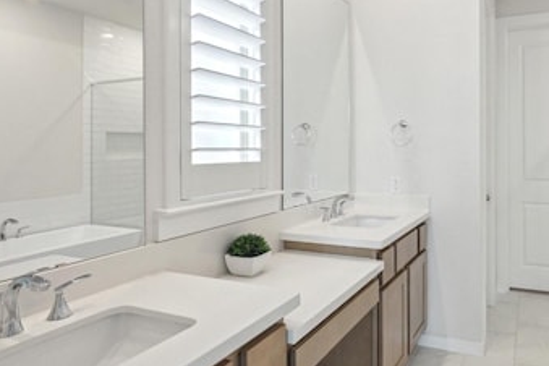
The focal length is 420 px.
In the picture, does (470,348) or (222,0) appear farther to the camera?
(470,348)

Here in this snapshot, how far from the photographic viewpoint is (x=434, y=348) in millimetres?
2606

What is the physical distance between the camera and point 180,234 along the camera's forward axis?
1.67m

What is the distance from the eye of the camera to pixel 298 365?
50.3 inches

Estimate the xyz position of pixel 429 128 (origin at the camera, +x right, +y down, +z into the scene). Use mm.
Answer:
(1028, -355, 2548)

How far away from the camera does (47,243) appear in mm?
1352

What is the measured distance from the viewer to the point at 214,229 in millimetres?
1814

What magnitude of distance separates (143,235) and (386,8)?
212cm

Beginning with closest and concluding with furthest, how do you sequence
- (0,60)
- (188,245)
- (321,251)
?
(0,60) < (188,245) < (321,251)

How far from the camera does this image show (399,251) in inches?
82.6

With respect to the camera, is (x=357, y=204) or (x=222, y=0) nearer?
(x=222, y=0)

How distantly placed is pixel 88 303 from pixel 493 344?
7.96ft

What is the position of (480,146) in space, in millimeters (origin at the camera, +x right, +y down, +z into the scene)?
(1307, -228, 2398)

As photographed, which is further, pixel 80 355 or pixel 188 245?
pixel 188 245

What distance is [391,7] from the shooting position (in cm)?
266

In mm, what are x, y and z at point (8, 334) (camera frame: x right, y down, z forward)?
(-595, 350, 1177)

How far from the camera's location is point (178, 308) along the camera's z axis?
1.23 meters

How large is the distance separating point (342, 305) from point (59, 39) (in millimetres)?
1234

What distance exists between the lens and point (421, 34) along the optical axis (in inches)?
99.9

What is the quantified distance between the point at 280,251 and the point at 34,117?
1202 millimetres

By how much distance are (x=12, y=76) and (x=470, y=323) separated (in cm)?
255

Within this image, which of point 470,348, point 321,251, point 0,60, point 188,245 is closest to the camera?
point 0,60

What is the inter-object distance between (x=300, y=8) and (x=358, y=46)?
0.67 m
